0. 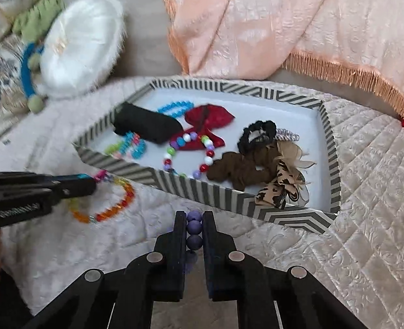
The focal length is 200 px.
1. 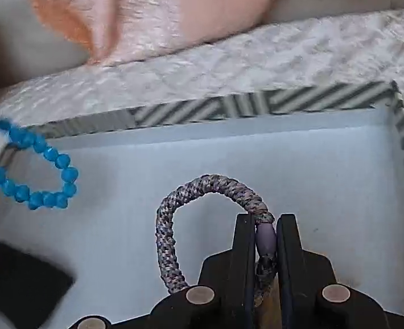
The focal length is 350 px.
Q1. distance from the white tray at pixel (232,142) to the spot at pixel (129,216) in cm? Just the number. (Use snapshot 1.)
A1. 8.1

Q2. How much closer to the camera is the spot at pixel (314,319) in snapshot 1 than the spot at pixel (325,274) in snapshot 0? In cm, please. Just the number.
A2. 5.8

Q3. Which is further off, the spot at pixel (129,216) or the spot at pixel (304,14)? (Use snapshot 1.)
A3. spot at pixel (304,14)

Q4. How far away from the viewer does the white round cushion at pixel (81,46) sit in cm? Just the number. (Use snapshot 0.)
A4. 42.0

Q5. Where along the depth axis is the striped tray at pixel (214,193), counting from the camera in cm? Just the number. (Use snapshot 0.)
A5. 17.5

